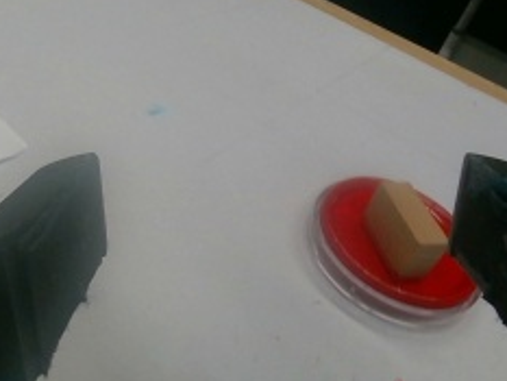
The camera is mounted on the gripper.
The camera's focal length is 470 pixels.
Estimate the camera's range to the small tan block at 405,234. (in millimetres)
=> It's roughly 187 mm from the lens.
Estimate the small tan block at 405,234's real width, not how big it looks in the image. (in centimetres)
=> My estimate is 2.6 cm.
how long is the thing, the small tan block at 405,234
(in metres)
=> close to 0.037 m
